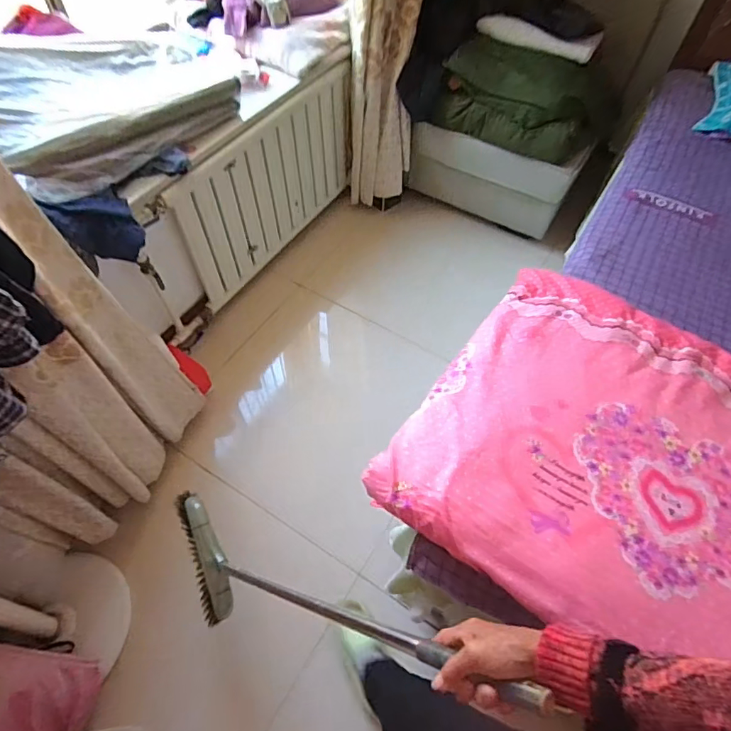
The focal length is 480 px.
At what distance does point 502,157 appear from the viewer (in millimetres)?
1794

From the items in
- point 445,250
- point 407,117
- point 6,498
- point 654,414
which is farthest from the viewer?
point 445,250

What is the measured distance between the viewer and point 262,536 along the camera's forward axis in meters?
1.356

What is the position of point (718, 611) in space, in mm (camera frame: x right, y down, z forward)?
(536, 374, 725)

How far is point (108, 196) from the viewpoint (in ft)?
3.988

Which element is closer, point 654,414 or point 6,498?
point 654,414

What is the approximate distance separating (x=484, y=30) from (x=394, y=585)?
173.0 centimetres

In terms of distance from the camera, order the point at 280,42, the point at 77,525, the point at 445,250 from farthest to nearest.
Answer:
the point at 445,250 → the point at 280,42 → the point at 77,525

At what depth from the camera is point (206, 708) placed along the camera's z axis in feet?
3.910

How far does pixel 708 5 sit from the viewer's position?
5.515ft

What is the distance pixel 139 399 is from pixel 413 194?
141.0 centimetres

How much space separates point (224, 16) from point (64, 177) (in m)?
0.849

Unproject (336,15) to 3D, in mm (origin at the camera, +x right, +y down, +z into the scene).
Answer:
(-99, -1202, 1638)

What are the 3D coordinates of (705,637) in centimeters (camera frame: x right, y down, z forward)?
(50.3, 40.3, 70.7)

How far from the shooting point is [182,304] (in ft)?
5.226

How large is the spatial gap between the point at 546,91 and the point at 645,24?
554 mm

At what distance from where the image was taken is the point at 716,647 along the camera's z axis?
0.702 metres

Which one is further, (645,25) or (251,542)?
(645,25)

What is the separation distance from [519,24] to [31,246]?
158.4 centimetres

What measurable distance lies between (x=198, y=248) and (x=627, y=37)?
173.6 cm

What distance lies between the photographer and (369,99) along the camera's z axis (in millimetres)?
1720

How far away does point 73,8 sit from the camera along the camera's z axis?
5.009 ft

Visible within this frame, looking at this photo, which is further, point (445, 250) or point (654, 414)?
point (445, 250)
